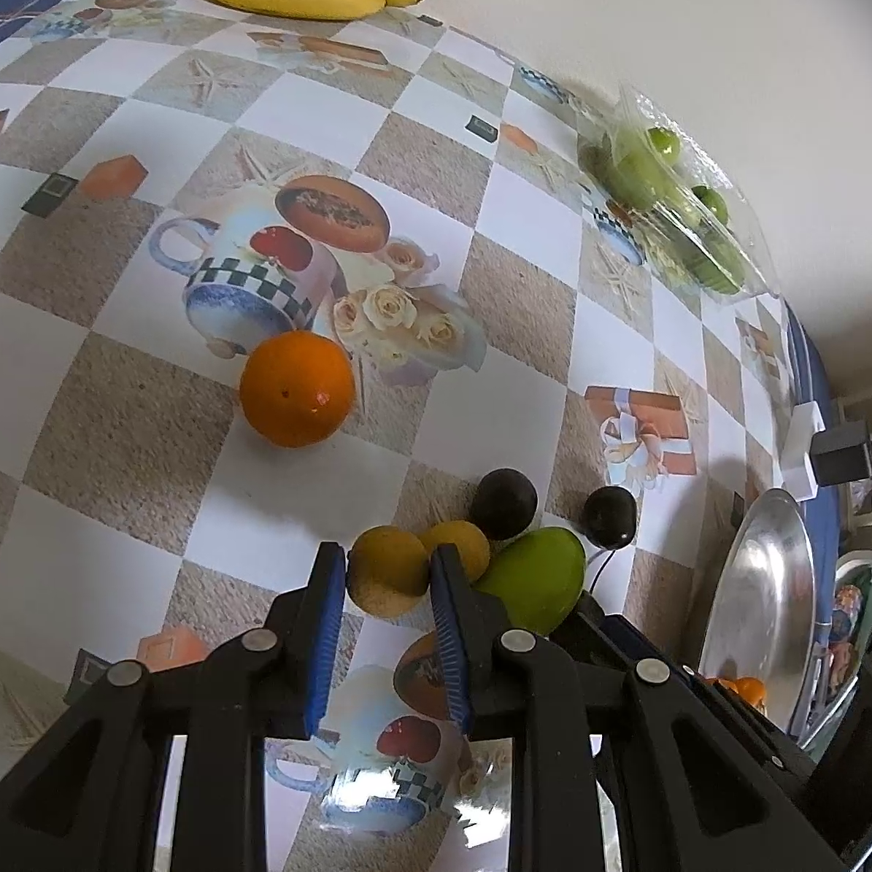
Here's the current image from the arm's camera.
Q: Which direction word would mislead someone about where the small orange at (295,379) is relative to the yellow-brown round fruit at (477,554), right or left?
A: Right.
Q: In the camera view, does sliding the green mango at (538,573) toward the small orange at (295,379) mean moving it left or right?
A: Left.
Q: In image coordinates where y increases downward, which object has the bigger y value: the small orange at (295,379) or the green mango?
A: The green mango.
